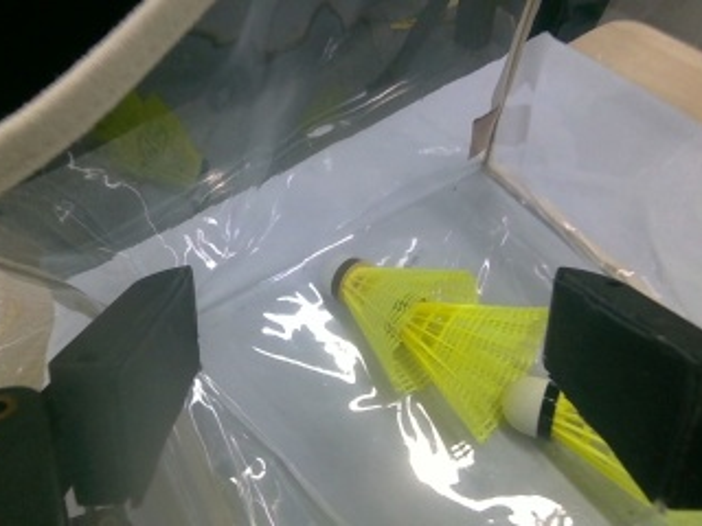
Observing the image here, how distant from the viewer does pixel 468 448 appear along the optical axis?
0.23 m

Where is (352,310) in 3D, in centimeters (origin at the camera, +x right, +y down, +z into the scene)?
(0.0, 2.4, 24.3)

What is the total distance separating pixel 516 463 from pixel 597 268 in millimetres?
121

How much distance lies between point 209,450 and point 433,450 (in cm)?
10.7

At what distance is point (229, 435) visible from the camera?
23.1 cm

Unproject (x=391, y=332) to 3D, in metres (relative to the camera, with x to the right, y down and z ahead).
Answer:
(0.019, 0.033, 0.232)

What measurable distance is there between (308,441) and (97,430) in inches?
7.03

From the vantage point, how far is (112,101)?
0.09 metres

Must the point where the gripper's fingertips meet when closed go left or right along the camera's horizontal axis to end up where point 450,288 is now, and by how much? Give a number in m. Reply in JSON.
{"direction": "right", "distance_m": 0.043}

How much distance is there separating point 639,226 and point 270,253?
0.721ft

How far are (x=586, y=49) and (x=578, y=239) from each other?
0.717ft

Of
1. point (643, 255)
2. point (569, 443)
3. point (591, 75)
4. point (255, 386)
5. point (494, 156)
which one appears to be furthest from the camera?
point (591, 75)

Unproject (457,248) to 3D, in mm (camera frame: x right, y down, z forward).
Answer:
(63, -8, 286)

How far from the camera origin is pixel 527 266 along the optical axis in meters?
0.28

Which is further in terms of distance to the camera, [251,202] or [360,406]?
[251,202]

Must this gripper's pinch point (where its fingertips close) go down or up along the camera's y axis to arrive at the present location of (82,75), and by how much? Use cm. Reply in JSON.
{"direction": "up", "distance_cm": 4.1}

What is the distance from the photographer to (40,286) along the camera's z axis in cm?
12.0

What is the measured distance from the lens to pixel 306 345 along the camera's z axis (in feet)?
0.85

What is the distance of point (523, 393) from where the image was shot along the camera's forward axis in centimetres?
21.7

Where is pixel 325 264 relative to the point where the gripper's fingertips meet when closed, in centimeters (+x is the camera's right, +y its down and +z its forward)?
(-1.9, -0.8, 17.3)

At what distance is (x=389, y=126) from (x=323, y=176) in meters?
0.07

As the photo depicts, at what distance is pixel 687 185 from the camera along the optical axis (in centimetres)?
30.1

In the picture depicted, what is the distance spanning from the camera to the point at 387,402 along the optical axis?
239 millimetres

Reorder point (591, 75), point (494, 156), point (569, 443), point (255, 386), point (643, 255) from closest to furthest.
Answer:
1. point (569, 443)
2. point (255, 386)
3. point (643, 255)
4. point (494, 156)
5. point (591, 75)

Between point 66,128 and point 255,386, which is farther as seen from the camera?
point 255,386

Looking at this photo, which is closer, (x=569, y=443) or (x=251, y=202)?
(x=569, y=443)

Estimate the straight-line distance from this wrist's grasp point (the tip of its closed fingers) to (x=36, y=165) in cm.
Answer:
7.2
